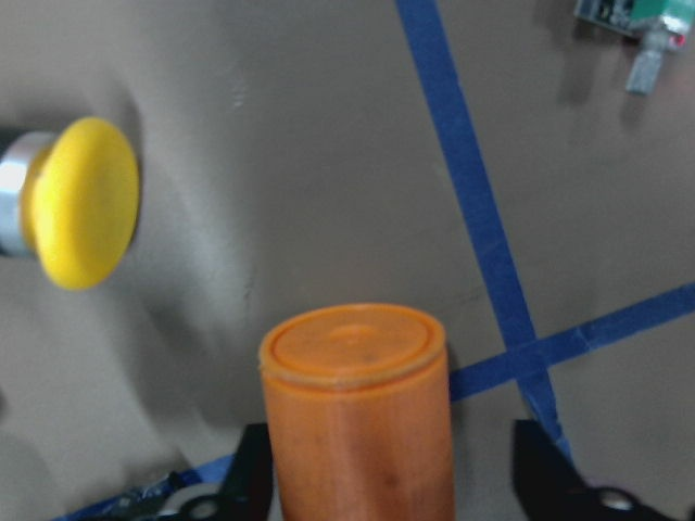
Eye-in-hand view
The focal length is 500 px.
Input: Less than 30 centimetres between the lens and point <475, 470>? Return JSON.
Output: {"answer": true}
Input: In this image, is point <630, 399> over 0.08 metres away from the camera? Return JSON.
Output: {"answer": true}
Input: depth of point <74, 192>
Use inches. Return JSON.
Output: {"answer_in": 4.2}
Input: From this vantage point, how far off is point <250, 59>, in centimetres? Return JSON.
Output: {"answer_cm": 13.0}
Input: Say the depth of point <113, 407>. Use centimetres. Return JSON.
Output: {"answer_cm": 14.9}
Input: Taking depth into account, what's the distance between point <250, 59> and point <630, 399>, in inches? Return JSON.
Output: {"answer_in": 6.1}
